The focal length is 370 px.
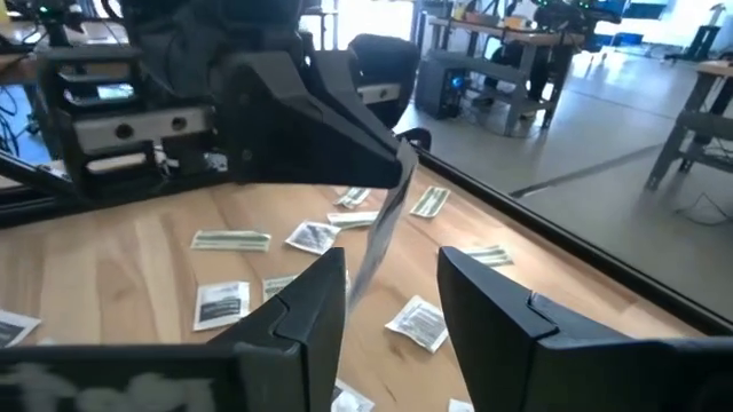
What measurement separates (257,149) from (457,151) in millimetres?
2956

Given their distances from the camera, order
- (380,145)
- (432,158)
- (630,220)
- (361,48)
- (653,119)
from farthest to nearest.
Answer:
(653,119) → (630,220) → (432,158) → (361,48) → (380,145)

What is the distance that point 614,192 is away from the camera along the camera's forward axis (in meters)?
2.533

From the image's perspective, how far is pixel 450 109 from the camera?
11.827 feet

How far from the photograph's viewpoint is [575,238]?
0.464m

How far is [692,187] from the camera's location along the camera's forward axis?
264.1 cm

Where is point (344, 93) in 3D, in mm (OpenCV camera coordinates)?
(-9, -49, 168)

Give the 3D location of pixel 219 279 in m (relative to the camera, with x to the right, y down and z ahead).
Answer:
(-0.151, 0.080, 0.385)

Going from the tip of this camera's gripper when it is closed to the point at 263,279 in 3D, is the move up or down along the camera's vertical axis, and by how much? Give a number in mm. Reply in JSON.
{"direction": "down", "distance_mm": 62}

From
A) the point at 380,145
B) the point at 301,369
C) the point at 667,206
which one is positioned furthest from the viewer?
the point at 667,206

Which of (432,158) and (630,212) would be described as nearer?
(432,158)

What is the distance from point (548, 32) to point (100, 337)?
3.687 metres

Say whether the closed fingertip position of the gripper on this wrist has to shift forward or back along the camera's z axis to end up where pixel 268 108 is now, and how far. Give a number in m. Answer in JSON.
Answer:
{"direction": "forward", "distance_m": 0.044}

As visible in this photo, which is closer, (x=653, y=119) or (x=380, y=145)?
(x=380, y=145)

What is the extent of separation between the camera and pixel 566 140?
10.977 feet

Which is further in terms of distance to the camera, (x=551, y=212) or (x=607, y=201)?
(x=607, y=201)

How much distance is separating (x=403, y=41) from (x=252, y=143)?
0.115 m

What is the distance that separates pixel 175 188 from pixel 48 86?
0.434m

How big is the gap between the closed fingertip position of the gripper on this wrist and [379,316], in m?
0.265

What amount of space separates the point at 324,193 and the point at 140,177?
394mm

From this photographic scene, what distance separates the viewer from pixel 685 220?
89.39 inches

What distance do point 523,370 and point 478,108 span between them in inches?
151.60

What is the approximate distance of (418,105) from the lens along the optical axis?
12.238 feet

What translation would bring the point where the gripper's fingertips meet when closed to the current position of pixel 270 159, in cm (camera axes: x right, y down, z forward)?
(-5.2, -3.8, 5.6)

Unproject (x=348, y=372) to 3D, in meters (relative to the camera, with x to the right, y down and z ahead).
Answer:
(-0.013, 0.139, 0.304)

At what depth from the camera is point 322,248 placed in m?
0.439

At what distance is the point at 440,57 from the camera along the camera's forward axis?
3.468 meters
